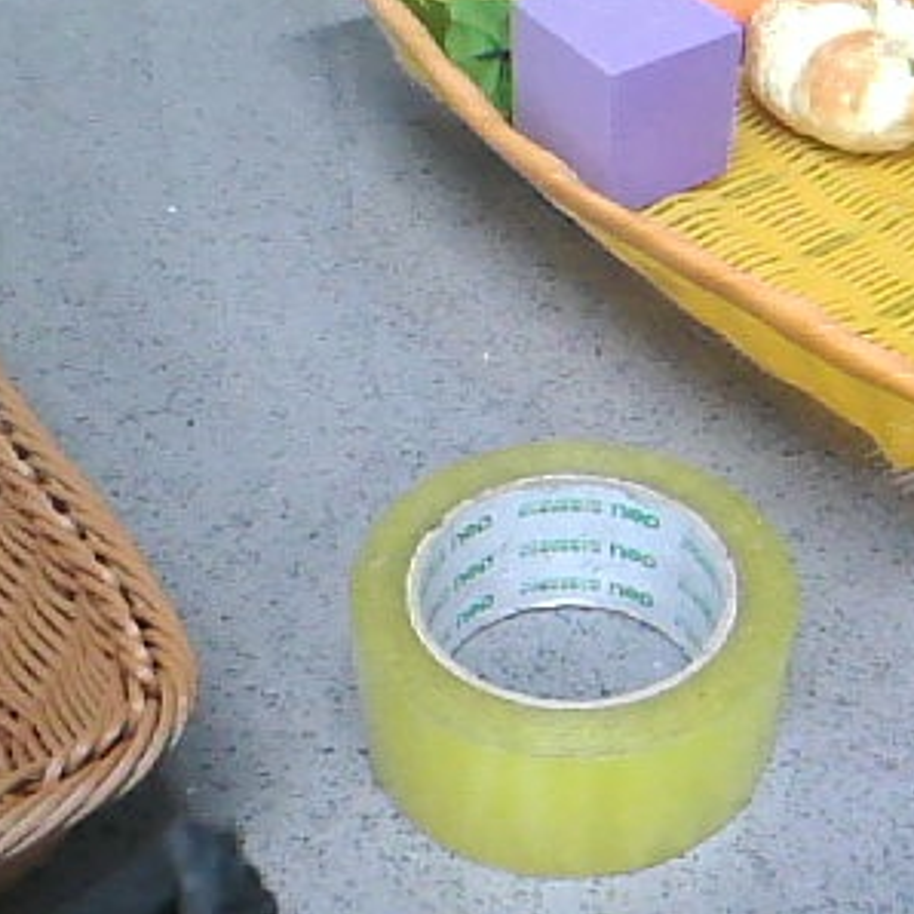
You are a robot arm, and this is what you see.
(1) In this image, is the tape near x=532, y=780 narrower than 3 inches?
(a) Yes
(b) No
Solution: b
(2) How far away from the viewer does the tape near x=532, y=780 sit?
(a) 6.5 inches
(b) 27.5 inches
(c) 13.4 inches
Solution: c
